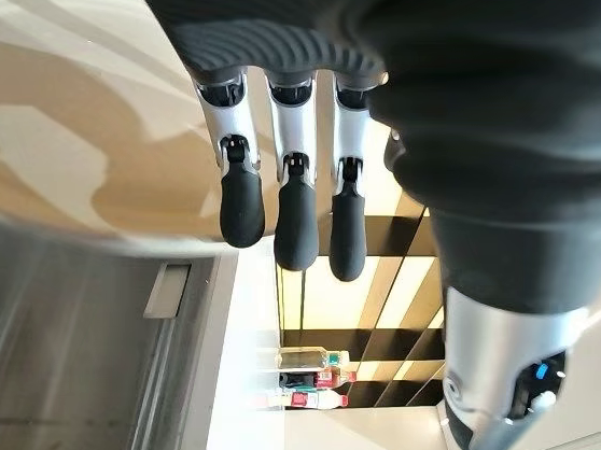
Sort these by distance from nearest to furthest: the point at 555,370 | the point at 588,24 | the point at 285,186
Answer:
the point at 588,24 < the point at 555,370 < the point at 285,186

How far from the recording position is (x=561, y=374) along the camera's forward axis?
64mm

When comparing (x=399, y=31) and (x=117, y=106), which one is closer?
(x=399, y=31)

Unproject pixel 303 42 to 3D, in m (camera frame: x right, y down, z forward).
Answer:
(0.001, -0.040, 0.076)

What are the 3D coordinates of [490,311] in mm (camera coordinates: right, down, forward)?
(36, 16, 62)

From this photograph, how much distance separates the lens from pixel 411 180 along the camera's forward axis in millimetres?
65

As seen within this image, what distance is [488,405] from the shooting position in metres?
0.07

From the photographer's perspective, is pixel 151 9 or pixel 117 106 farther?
pixel 117 106

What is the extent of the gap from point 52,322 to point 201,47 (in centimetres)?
22.6

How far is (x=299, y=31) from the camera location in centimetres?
7.3

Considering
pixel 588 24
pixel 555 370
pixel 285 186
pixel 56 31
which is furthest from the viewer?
pixel 56 31

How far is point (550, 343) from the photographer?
0.06 m

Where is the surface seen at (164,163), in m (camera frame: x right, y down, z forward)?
(-0.081, -0.037, 0.207)

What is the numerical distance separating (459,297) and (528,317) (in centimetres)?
1.2

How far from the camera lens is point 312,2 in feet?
0.20

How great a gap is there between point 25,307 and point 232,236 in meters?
0.19

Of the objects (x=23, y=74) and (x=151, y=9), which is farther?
(x=23, y=74)

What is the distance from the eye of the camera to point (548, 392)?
0.216 feet

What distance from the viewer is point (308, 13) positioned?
0.07m

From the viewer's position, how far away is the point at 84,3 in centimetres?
18.0

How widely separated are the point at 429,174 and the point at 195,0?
0.06 m

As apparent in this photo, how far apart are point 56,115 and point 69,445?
18.1cm

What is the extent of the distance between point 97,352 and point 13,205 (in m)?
0.10
